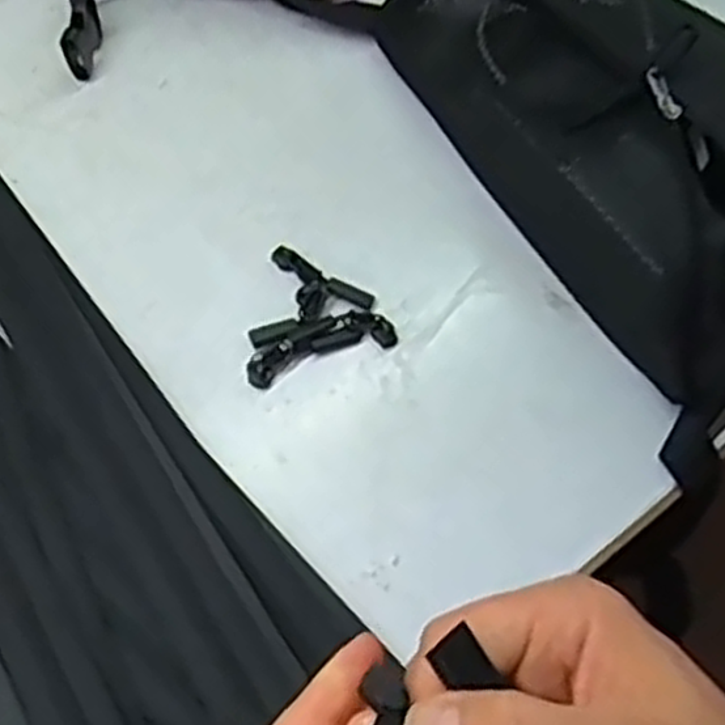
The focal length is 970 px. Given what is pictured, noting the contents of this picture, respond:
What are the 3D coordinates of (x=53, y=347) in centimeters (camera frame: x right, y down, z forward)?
(-14.3, -0.7, 43.5)

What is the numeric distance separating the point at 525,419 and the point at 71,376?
20.6 cm

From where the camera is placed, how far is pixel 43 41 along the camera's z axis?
52.7 cm

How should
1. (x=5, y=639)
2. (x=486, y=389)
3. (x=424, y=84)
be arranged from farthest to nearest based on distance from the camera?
(x=424, y=84) → (x=486, y=389) → (x=5, y=639)

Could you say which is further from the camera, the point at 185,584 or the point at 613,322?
the point at 613,322

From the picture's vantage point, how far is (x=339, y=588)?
397 mm

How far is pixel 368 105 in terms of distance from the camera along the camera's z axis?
1.728 ft

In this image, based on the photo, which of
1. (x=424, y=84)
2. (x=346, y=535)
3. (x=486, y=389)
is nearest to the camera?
(x=346, y=535)

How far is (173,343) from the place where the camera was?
0.446 meters

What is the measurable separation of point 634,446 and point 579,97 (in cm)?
16.1

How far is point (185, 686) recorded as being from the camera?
1.216 feet

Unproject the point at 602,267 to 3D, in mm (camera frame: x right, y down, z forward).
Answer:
(109, -44, 454)

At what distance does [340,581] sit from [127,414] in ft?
0.387

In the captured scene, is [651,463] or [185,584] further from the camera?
[651,463]

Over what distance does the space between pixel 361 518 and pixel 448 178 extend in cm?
19.4

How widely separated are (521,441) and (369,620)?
0.109 metres

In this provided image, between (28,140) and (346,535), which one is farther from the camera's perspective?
(28,140)

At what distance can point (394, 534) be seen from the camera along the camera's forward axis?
0.413m

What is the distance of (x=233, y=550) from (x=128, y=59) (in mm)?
295

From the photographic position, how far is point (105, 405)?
424mm

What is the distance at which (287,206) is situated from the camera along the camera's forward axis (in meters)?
0.490

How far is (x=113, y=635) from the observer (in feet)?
1.239

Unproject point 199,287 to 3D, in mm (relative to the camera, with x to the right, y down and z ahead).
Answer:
(-79, -36, 463)
